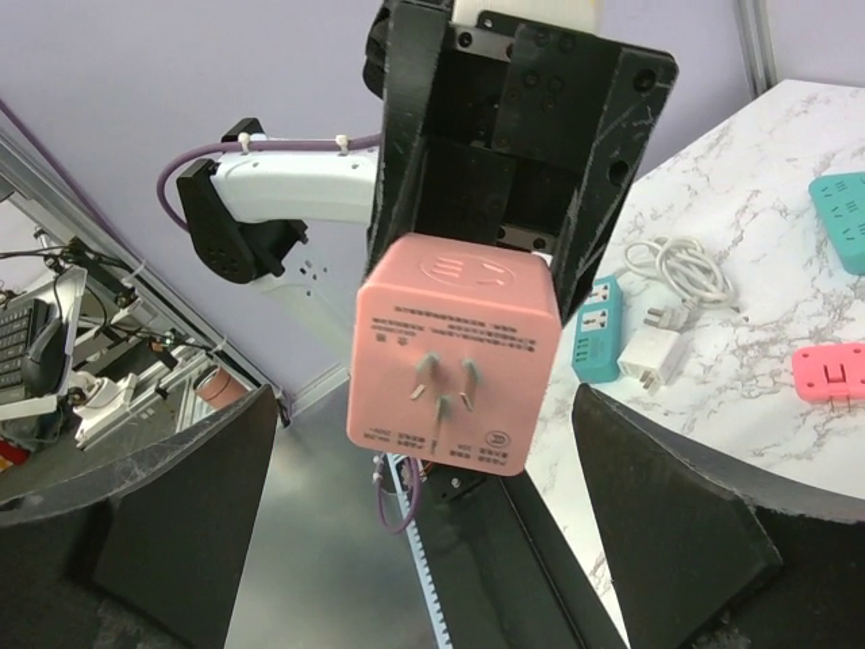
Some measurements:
(1) Suppose the image is mirrored so that its left and right trade places. Is the teal power strip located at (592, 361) then on the left or right side?
(A) right
(B) left
Solution: B
(2) Suppose someone at the camera is told the pink plug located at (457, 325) is rightward of the teal power strip. Were they told the truth?
(A) yes
(B) no
Solution: B
(3) Towing the pink plug and the teal power strip away from the lens together, is the teal power strip the trailing one?
(A) yes
(B) no
Solution: B
(4) In a camera frame with z pointing forward, is the z-offset from the teal power strip to the pink plug negative or positive?
(A) positive
(B) negative
Solution: B
